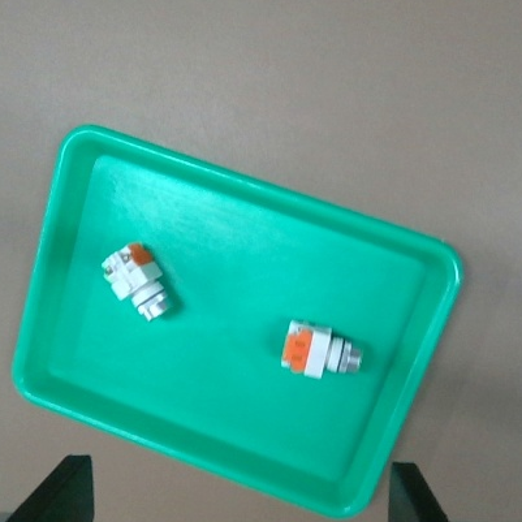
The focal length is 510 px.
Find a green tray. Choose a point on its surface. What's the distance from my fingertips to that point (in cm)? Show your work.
Where the fingertips would meet: at (241, 490), depth ≈ 16.4 cm
Green tray: at (257, 255), depth ≈ 42.7 cm
Ahead = object depth − fingertip depth = 42.7 − 16.4 = 26.3 cm
Right of the fingertips ≈ -0.4 cm
Down from the fingertips ≈ -9.9 cm
Distance = √(ahead² + right² + down²) = √(26.3² + (-0.4)² + (-9.9)²) = 28.1 cm
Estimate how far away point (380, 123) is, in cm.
39.4
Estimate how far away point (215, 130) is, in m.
0.412
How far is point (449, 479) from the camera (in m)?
0.444
